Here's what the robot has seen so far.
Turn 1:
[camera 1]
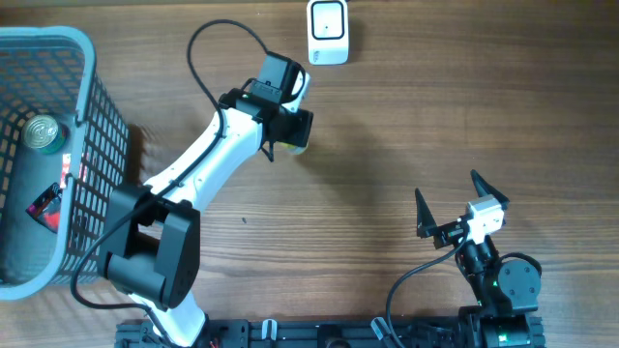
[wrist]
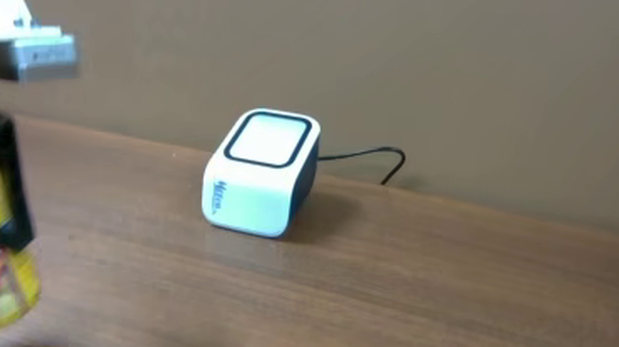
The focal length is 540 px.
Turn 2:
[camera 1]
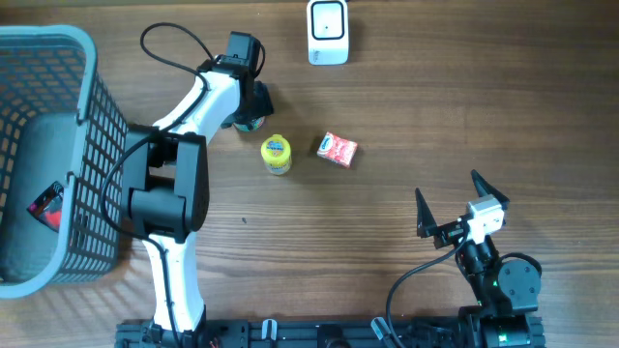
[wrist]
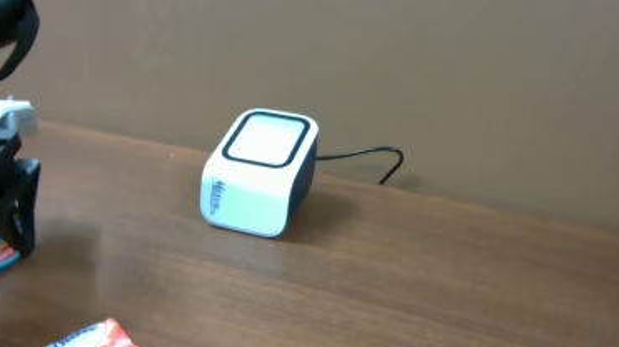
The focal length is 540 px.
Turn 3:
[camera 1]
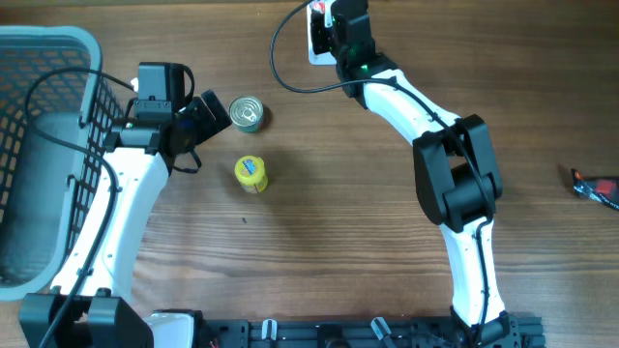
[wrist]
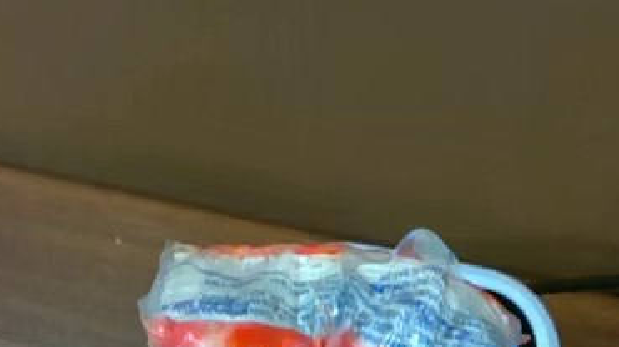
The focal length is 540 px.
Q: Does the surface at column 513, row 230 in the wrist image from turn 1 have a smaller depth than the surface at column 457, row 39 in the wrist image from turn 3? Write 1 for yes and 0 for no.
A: 0
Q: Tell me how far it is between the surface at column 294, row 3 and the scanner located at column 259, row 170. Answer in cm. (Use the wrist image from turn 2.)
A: 22.0
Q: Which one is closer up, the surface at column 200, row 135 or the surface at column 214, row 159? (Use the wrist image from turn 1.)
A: surface at column 214, row 159
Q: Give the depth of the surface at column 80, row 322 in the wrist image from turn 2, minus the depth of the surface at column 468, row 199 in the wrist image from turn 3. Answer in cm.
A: 12.7
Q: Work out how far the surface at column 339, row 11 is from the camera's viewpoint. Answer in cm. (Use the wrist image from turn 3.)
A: 21.5
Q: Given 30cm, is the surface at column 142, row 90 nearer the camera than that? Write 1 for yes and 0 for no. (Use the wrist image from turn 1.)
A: 0
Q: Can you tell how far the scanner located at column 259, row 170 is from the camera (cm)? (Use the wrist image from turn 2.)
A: 50.7
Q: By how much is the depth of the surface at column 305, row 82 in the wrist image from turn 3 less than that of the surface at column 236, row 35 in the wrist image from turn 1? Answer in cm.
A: 40.9
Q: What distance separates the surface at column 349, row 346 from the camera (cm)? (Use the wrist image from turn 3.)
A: 7.0
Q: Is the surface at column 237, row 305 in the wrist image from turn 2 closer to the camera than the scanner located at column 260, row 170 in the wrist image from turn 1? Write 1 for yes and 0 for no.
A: 1
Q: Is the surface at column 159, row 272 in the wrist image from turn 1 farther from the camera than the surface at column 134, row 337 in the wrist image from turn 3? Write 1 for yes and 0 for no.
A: 1
